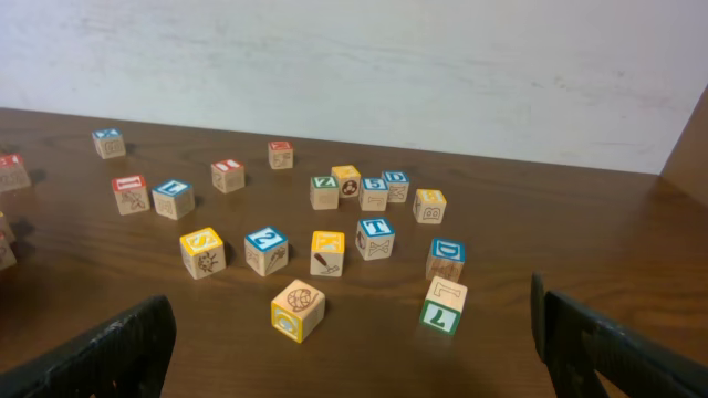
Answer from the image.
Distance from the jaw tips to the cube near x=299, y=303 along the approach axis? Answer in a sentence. The forward offset of the cube near x=299, y=303 from the gripper's fingertips along the tool axis is 5.6 inches.
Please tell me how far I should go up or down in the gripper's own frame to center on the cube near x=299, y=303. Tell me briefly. Shift 4.5 inches down.
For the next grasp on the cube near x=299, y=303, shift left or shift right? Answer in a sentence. For alignment with the cube near x=299, y=303, the direction of travel is left.
